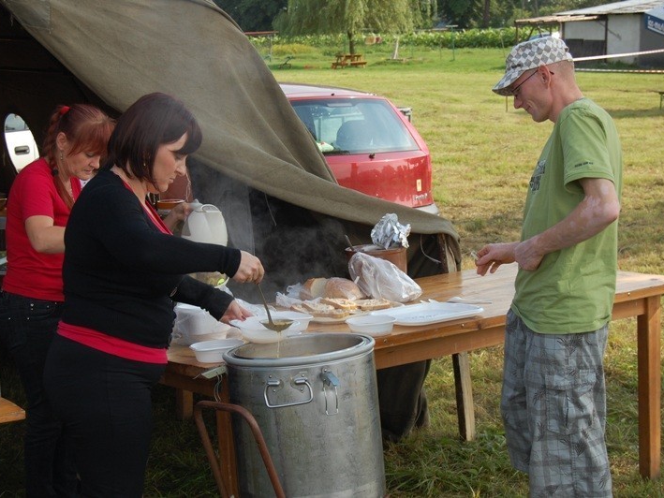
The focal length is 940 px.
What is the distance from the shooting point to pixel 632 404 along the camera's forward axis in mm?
4962

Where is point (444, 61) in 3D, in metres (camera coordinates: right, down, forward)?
(3.92, -6.56, 32.76)

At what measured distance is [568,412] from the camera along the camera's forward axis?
3.08 metres

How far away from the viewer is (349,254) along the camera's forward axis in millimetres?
3951

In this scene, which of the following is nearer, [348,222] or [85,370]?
[85,370]

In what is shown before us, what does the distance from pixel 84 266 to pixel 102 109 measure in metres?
2.75

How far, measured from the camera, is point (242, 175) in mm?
3725

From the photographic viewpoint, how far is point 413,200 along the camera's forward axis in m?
7.70

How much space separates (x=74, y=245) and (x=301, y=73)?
26.9 m

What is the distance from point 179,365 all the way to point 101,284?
2.06 ft

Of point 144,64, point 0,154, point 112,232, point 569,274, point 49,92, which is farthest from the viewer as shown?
point 0,154

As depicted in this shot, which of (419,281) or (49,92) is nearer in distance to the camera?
(419,281)

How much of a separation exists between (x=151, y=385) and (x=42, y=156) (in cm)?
119

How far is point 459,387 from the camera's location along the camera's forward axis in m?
4.60

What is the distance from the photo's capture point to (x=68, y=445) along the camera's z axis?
8.33ft

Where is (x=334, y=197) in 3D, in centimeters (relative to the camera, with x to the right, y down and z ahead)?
(1, -21, 392)

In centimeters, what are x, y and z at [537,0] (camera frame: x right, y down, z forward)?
(1482, -1797, 6790)

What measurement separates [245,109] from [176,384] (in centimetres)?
133

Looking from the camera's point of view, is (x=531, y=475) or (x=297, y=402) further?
(x=531, y=475)

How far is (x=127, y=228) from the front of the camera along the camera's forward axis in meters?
2.34

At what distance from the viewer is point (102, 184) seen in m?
2.42

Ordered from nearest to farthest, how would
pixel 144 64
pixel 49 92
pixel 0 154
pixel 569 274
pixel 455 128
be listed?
pixel 569 274, pixel 144 64, pixel 49 92, pixel 0 154, pixel 455 128

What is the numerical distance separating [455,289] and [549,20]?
80.3ft
